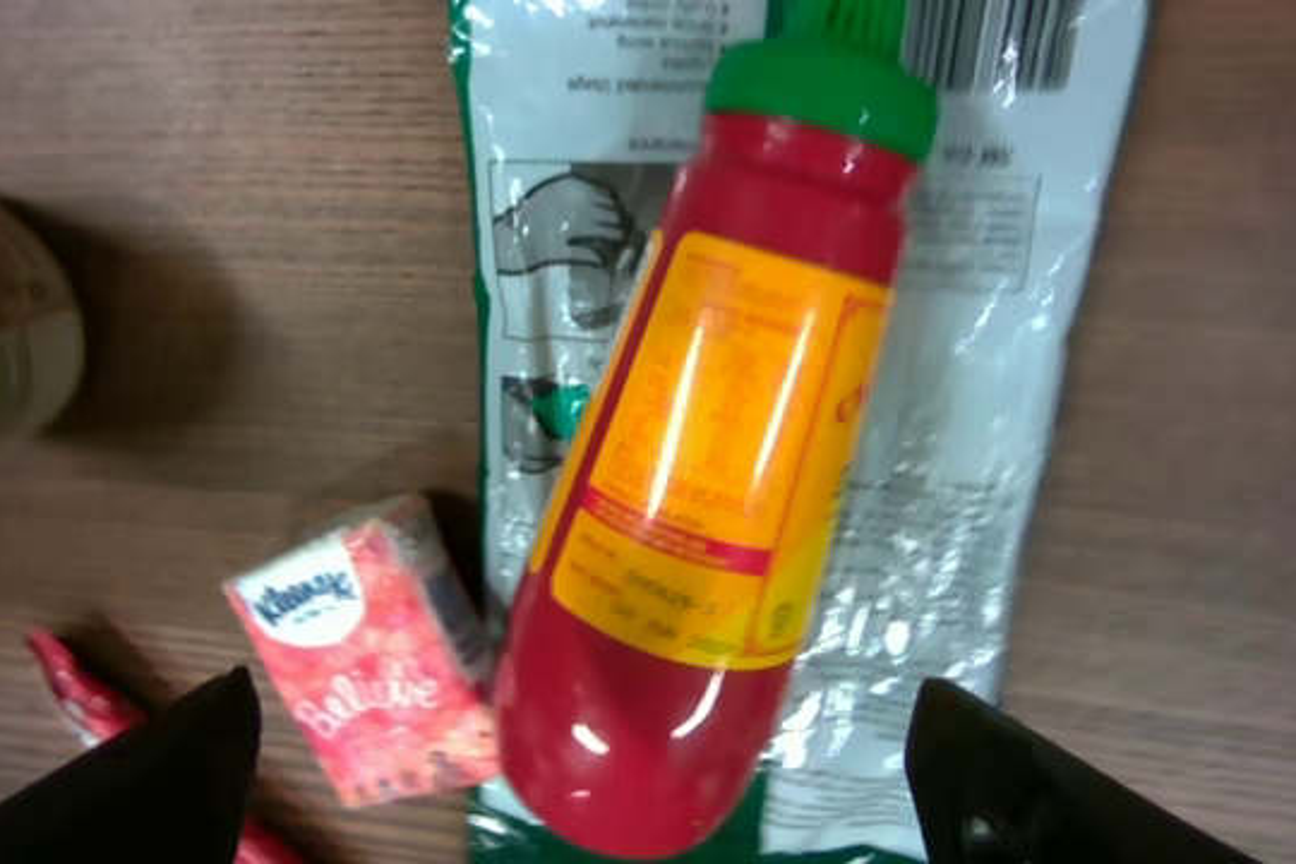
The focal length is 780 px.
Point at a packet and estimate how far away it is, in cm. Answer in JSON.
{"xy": [354, 610], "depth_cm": 18.6}
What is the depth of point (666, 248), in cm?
12.6
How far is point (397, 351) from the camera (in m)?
0.199
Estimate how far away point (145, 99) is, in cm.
18.9
